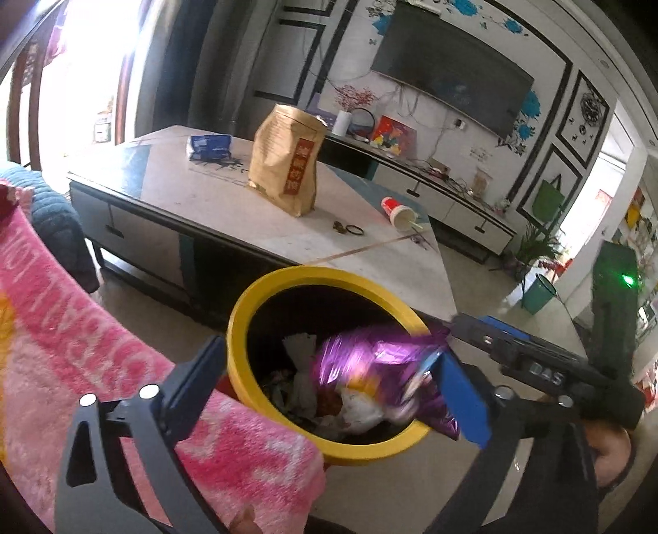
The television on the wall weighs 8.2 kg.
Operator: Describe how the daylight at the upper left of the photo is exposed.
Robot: Very bright and overexposed.
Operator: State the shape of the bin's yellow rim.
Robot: The yellow rim is a round ring.
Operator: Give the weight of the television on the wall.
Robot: 8.2 kg
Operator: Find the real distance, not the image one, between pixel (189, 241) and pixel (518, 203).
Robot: roughly 2.508 m
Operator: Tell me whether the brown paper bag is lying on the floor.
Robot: No, it isn't.
